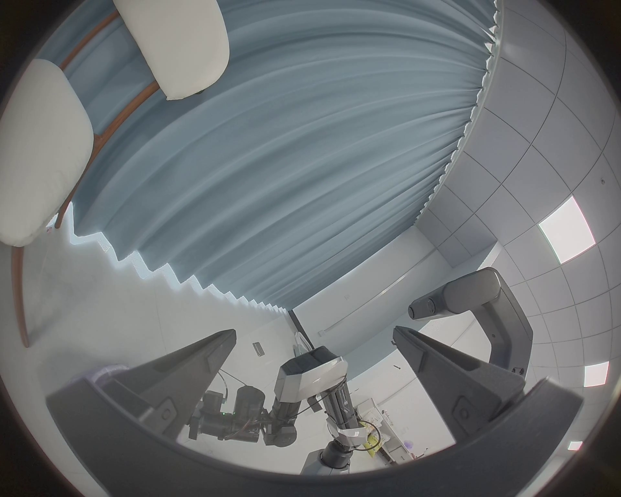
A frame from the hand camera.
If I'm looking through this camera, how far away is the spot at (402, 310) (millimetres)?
2419 millimetres
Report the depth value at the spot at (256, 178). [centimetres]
63.6 centimetres
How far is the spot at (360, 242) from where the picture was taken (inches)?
77.3 inches
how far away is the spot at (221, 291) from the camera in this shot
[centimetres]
117.6 centimetres
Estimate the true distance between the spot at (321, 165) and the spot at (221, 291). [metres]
1.124 metres
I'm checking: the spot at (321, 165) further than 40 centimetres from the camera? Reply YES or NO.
YES
